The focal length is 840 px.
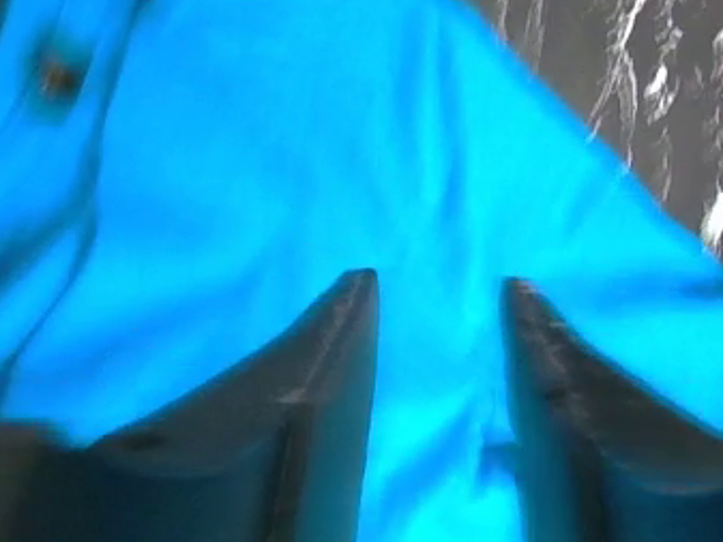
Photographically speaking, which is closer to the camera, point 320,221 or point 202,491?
point 202,491

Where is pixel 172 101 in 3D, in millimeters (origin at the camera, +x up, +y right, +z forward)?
(50, -55, 249)

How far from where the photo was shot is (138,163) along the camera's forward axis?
0.249 m

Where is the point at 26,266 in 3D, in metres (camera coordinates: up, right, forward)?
(0.002, -0.092, 0.241)

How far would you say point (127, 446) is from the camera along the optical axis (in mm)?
75

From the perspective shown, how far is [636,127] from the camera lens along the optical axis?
1.131ft

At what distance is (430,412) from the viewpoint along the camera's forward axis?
335 mm

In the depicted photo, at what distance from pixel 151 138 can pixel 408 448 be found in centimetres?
16.0

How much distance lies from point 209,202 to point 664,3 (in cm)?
20.5

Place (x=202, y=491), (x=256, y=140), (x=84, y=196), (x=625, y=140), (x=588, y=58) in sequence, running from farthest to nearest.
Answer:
(x=625, y=140) → (x=588, y=58) → (x=256, y=140) → (x=84, y=196) → (x=202, y=491)

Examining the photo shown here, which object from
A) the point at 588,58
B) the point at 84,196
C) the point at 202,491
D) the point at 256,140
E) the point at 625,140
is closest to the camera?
the point at 202,491

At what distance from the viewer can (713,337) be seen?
1.339 ft

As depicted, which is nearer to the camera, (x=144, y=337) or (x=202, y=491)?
(x=202, y=491)

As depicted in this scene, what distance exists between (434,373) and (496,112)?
10.4cm

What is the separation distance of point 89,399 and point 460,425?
0.149 metres

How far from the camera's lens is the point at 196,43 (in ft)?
0.809

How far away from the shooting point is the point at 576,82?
322mm

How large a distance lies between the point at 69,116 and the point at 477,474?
22.0cm

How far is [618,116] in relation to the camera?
1.113 ft

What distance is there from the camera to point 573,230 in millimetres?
339

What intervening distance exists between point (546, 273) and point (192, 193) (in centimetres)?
15.2

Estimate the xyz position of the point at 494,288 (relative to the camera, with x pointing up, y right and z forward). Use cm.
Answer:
(-0.7, 5.3, 33.0)

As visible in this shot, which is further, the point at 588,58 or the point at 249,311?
the point at 588,58
